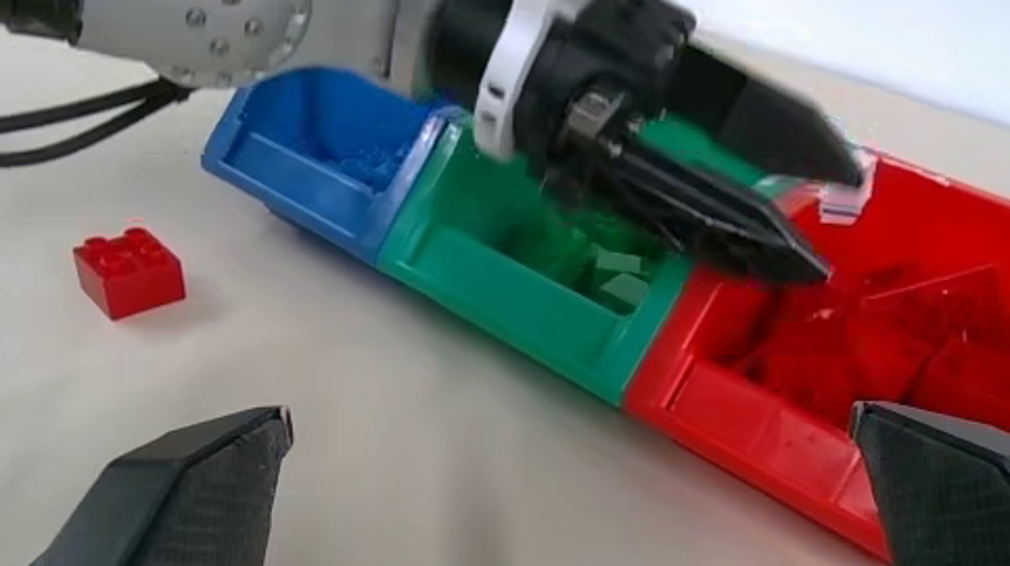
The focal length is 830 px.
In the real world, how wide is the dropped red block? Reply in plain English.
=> Maybe 4.0 cm.
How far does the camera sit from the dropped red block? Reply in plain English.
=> That's 32.4 cm.
